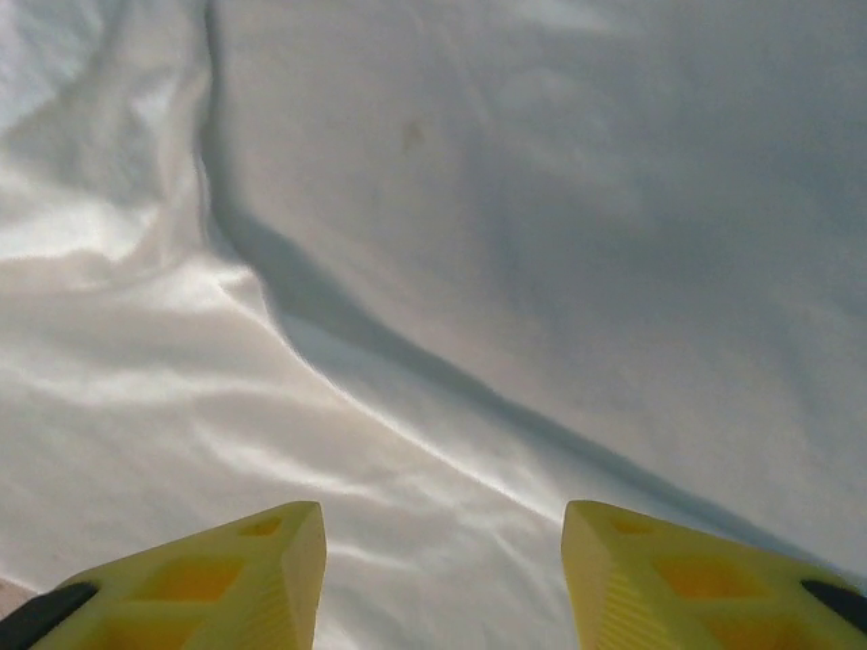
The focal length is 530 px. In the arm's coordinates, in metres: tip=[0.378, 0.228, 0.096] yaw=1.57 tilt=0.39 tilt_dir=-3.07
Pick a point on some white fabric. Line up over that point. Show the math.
White fabric: pixel (440, 270)
Where the gripper would land: (449, 418)
Error right in the picture ≈ -0.002 m
Error up in the picture ≈ 0.048 m
Picture right, in the arm's axes = (cos(yaw), sin(yaw)) = (cos(1.57), sin(1.57)) = (0.001, 1.000)
Picture up, in the arm's axes = (-sin(yaw), cos(yaw)) = (-1.000, 0.001)
Move = error right × picture right + error up × picture up = -0.002 × (0.001, 1.000) + 0.048 × (-1.000, 0.001) = (-0.048, -0.002) m
Goal = tip + move = (0.378, 0.228) + (-0.048, -0.002) = (0.330, 0.226) m
Distance to move = √((-0.048)² + (-0.002)²) = 0.048 m
Already lined up (within 0.02 m)? 0.048 ≥ 0.02, so no
